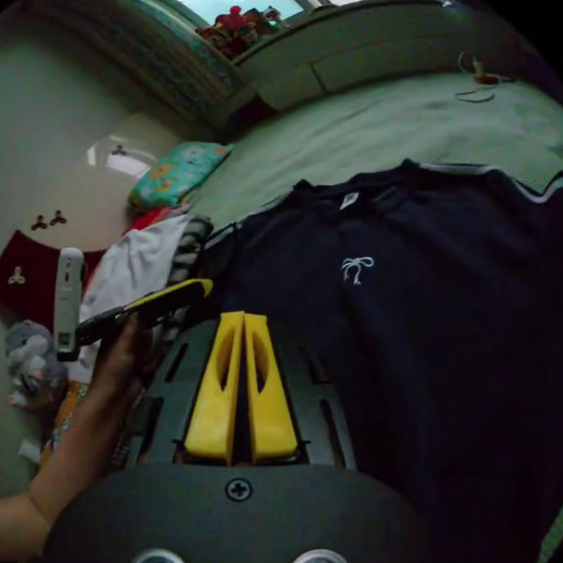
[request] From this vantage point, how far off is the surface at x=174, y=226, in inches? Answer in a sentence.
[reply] The surface at x=174, y=226 lies at roughly 17.2 inches from the camera.
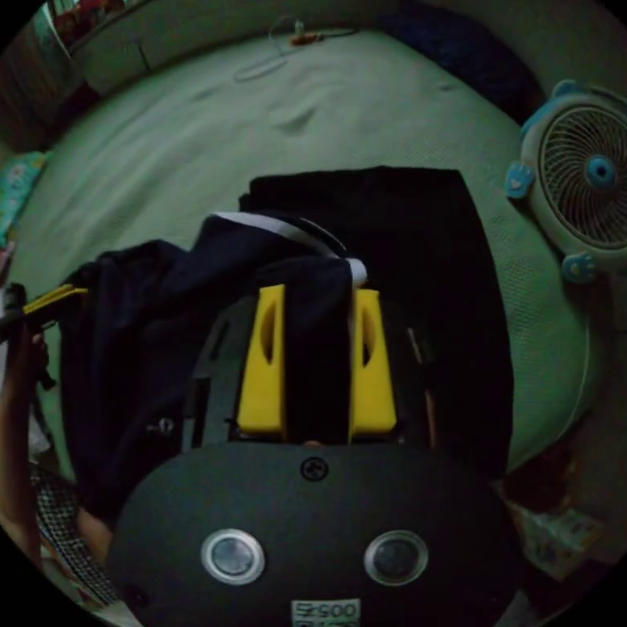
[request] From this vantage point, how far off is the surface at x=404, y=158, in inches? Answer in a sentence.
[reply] The surface at x=404, y=158 lies at roughly 11.8 inches from the camera.
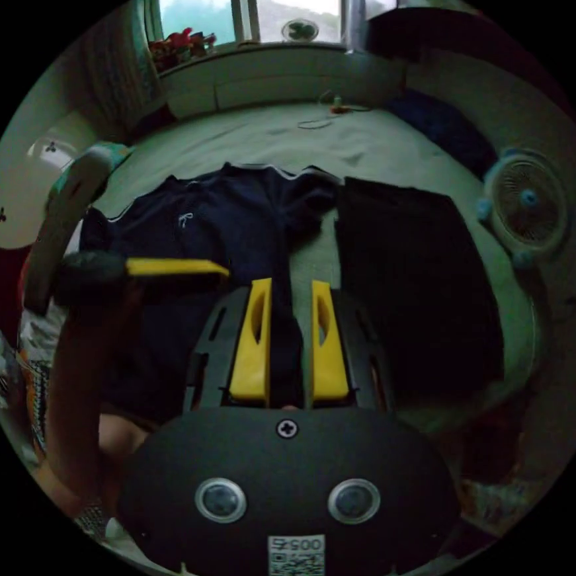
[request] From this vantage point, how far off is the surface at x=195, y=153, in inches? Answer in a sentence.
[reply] The surface at x=195, y=153 lies at roughly 22.8 inches from the camera.
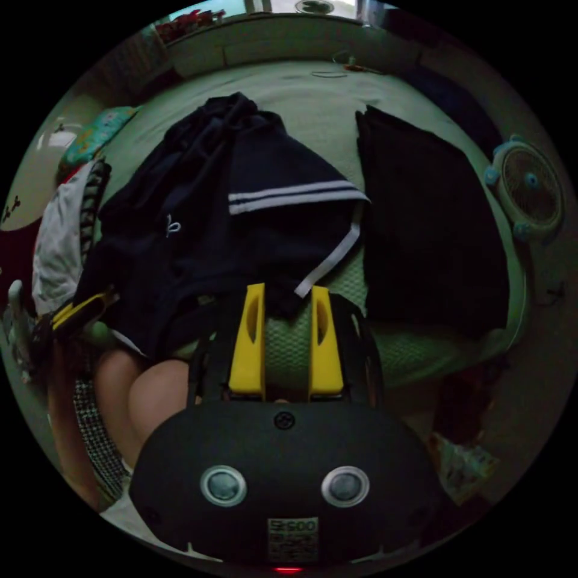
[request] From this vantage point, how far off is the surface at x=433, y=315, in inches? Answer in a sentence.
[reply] The surface at x=433, y=315 lies at roughly 7.2 inches from the camera.
